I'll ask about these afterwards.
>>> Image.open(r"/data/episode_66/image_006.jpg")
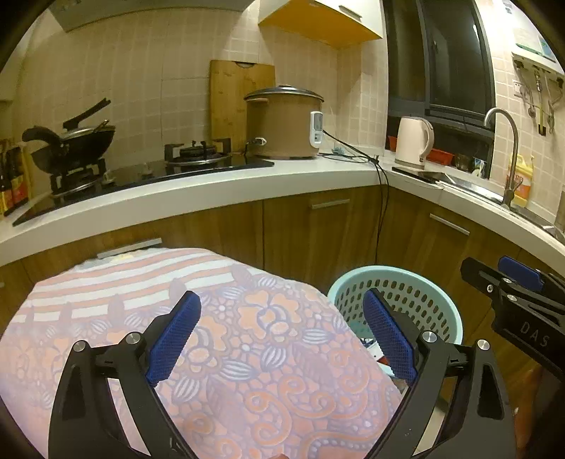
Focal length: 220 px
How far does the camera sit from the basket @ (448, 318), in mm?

around 306 mm

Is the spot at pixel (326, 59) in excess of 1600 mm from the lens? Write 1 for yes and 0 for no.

0

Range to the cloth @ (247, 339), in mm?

around 221 mm

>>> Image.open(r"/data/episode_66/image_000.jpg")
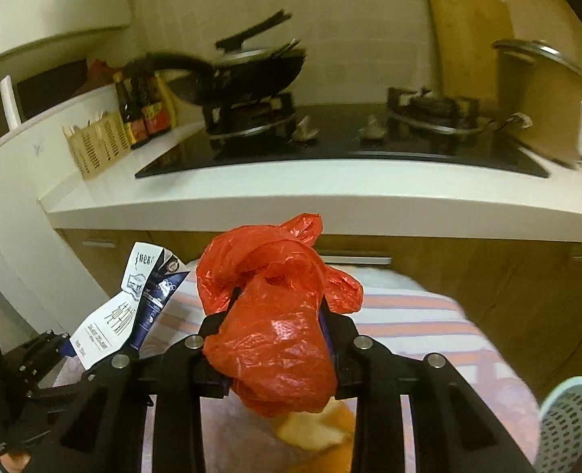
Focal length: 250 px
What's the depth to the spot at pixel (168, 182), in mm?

around 338 mm

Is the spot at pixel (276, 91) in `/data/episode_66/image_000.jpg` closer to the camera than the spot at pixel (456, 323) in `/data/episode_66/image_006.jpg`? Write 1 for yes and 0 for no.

0

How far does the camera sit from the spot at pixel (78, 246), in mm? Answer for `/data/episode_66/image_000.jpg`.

around 479 mm

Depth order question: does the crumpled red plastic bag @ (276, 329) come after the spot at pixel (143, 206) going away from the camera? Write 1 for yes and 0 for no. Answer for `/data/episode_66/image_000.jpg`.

0

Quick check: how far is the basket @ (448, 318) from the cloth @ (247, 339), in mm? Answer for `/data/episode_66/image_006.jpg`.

around 375 mm

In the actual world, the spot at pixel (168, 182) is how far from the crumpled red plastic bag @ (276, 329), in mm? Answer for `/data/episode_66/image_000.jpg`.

around 335 mm

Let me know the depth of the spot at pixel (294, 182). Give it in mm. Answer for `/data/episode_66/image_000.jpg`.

around 272 mm

